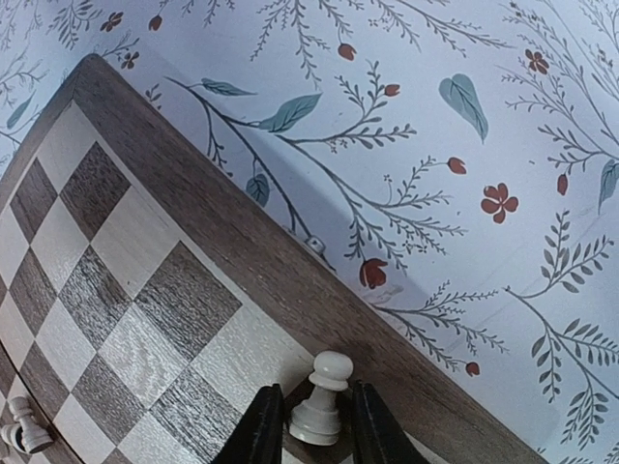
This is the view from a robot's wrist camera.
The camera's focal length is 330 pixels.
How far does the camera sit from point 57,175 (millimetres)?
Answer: About 115mm from the camera.
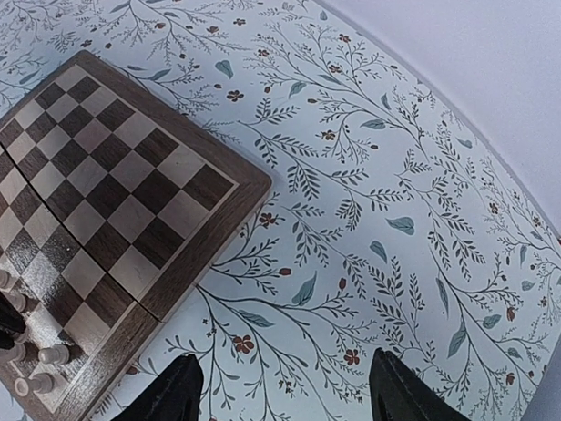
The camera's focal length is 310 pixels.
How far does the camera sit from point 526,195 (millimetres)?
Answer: About 337mm from the camera.
